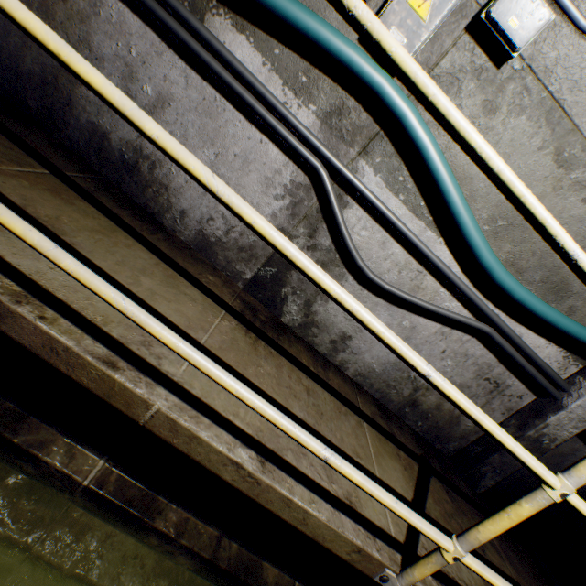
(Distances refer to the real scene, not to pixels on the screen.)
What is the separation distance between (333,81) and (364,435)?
229 centimetres

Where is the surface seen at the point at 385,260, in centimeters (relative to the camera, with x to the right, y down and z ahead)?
(69, -25, 221)

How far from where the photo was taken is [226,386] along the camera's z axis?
95 centimetres

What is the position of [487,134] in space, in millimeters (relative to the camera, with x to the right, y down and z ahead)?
(1245, -1017, 1875)

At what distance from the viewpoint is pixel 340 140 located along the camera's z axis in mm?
1968

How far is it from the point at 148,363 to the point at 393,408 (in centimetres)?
223

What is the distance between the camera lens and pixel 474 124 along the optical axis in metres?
1.87

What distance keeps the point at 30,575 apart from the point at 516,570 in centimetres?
282

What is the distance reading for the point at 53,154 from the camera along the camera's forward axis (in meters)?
1.84

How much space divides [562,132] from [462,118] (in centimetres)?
179

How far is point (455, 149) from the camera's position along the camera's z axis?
1930 mm

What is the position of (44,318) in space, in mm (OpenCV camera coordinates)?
(-826, 84, 973)

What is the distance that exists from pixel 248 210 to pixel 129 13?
2008mm

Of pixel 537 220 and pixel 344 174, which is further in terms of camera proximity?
pixel 344 174

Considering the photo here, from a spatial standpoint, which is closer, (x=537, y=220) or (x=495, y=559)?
(x=537, y=220)

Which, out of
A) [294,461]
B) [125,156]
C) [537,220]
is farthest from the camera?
[125,156]

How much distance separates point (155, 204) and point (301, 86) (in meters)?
1.30

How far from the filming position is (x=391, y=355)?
2467 mm

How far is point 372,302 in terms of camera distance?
233 centimetres

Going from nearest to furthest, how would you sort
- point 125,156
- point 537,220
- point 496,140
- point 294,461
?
point 537,220 → point 294,461 → point 496,140 → point 125,156

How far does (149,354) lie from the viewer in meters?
1.17

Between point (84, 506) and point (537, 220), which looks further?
point (84, 506)

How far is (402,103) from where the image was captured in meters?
1.74
